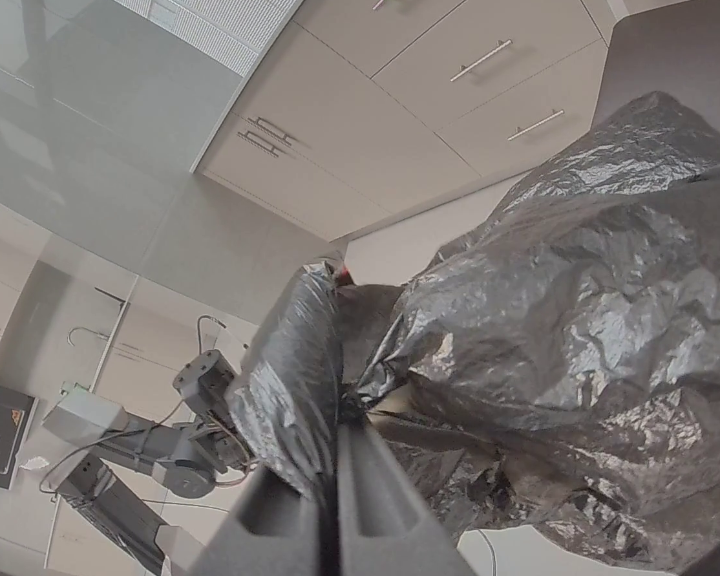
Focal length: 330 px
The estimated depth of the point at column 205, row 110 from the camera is 118.5 cm.
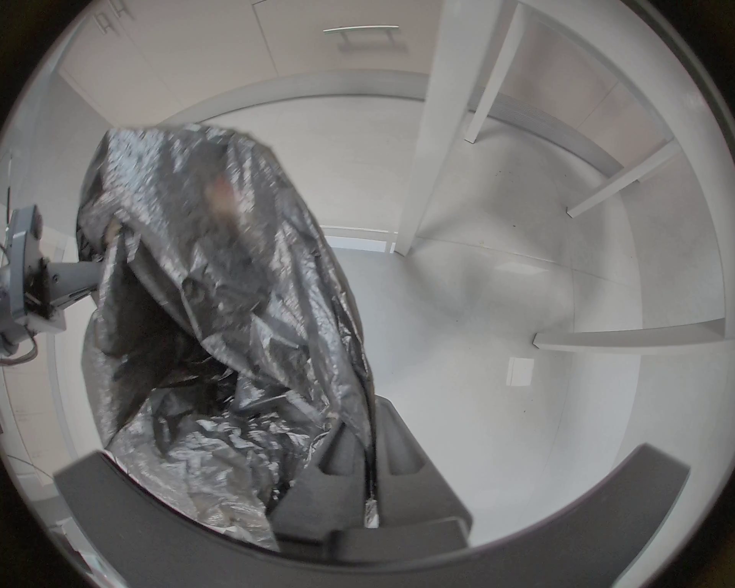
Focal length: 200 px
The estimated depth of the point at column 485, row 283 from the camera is 34.3 cm.
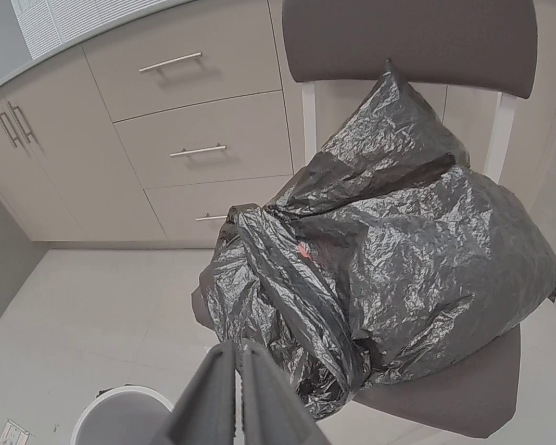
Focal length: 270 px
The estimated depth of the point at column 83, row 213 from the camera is 82.3 cm.
